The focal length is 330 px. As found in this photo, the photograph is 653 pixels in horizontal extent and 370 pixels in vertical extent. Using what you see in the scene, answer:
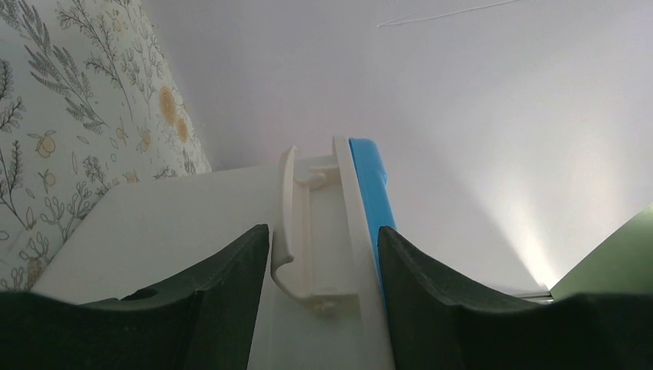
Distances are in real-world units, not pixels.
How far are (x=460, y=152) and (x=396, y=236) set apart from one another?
0.459m

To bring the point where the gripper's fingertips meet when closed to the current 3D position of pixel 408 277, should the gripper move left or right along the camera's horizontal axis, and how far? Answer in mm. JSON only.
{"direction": "right", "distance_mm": 25}

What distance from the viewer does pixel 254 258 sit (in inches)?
4.74

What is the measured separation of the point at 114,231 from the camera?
19.6 cm

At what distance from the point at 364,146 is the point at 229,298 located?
0.128 meters

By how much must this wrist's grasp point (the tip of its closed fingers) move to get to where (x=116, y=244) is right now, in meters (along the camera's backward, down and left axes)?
(-0.040, 0.013, 0.120)

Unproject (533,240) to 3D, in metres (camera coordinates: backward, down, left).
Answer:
(-0.814, 0.129, -0.509)

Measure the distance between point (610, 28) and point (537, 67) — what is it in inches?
3.13

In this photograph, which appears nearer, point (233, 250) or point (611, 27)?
point (233, 250)

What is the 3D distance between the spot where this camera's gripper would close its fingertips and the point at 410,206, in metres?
0.530

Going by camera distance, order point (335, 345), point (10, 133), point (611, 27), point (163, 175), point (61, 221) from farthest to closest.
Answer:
point (611, 27), point (163, 175), point (61, 221), point (10, 133), point (335, 345)

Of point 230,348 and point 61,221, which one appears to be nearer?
point 230,348

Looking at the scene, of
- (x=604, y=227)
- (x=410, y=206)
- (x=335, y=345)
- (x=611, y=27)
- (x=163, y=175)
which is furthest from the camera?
(x=604, y=227)

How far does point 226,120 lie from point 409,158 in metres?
0.288

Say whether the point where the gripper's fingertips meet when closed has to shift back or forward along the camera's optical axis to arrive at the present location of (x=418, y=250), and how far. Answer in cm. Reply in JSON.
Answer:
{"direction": "back", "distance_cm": 4.0}

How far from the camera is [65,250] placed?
189mm

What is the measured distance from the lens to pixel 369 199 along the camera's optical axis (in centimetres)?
16.5

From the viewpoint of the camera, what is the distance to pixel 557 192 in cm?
65.0

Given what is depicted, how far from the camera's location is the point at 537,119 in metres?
0.490

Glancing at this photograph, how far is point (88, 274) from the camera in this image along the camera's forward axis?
17.6cm

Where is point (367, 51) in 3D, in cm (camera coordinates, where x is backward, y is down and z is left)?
(-38.9, -16.2, -4.7)

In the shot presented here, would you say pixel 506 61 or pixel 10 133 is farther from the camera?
pixel 506 61

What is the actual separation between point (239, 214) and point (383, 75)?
0.298 metres

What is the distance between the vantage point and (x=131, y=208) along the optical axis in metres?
0.209

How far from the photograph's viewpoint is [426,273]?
9.0 centimetres

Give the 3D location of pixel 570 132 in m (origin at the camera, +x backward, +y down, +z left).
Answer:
(-0.518, -0.090, -0.384)

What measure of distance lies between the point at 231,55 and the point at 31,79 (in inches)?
9.03
